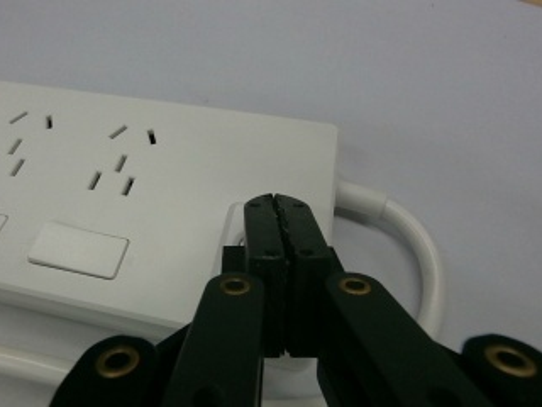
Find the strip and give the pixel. 94,161
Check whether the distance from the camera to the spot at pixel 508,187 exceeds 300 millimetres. no
